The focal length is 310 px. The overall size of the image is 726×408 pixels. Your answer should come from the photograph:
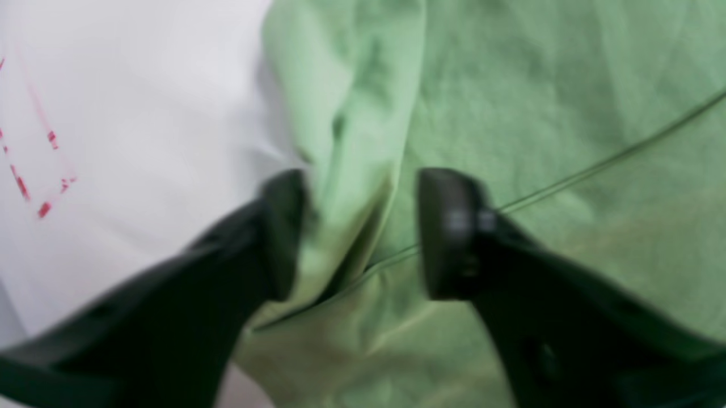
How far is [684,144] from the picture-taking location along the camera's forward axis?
12.6cm

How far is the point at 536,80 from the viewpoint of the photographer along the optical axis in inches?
5.57

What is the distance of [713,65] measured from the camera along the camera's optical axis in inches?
4.64

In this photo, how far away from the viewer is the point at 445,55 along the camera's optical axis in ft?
0.505

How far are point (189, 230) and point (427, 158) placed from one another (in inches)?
7.43

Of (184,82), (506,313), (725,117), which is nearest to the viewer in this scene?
(506,313)

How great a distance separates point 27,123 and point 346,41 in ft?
0.986

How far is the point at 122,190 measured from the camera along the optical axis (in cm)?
24.5

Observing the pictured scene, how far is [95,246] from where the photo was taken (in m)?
0.264

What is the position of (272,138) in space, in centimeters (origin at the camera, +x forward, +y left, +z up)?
(20.6, 6.4, 4.6)

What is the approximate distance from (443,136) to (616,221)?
0.089 metres

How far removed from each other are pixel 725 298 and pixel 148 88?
0.351 m

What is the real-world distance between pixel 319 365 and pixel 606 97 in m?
0.213

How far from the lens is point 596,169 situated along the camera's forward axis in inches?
5.46

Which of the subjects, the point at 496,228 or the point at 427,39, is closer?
the point at 496,228

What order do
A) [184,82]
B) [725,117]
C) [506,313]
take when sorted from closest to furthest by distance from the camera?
[506,313] < [725,117] < [184,82]

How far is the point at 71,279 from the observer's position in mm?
280

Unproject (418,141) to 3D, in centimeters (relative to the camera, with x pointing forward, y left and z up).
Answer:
(16.5, -2.6, 3.5)

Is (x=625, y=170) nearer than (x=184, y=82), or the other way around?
(x=625, y=170)

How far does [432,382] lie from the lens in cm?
18.7

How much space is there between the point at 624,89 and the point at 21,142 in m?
0.439

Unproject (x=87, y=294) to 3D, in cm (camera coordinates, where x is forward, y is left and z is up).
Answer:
(27.8, 25.8, -8.0)

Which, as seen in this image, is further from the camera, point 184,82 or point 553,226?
point 184,82
